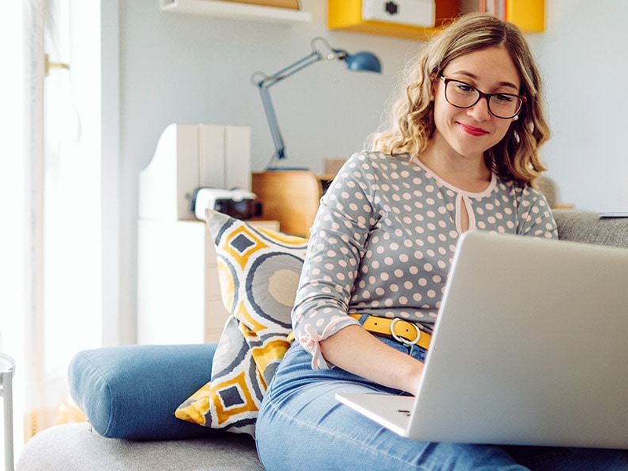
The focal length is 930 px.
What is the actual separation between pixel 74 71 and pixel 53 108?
163mm

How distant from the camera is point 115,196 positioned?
321 cm

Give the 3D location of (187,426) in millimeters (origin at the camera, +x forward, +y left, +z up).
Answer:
(1512, 201, -306)

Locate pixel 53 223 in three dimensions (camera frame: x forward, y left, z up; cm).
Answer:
(310, 83, 4)

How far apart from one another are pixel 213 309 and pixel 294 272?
1289 mm

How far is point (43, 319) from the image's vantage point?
9.94ft

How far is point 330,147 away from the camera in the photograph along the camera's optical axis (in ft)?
11.9

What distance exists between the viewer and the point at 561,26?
3.60m

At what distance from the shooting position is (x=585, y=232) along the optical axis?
61.6 inches

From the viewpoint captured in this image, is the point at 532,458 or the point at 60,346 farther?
the point at 60,346

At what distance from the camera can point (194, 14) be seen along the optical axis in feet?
10.8

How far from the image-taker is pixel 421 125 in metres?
1.51

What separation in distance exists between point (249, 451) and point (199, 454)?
3.0 inches

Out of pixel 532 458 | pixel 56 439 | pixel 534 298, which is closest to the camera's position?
pixel 534 298

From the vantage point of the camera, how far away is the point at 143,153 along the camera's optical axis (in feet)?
10.7

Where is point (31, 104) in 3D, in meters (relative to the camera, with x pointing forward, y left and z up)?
(2.92, 0.85, 0.40)

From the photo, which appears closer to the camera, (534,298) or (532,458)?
(534,298)

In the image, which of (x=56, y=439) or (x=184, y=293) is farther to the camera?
(x=184, y=293)

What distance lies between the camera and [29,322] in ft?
9.71

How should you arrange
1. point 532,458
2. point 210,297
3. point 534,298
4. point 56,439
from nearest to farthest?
point 534,298 → point 532,458 → point 56,439 → point 210,297

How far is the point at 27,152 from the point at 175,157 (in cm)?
44

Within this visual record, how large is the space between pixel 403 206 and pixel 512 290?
0.59 meters

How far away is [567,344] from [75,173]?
2.51 m
